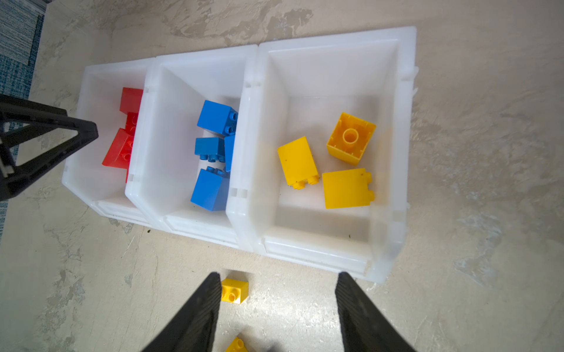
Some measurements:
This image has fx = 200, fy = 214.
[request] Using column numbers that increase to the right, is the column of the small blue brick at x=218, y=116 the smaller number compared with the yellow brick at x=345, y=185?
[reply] Yes.
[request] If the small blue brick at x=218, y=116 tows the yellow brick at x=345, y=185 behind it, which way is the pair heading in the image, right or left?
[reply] Left.
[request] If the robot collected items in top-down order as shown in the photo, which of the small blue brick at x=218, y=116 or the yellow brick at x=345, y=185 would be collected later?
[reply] The yellow brick.
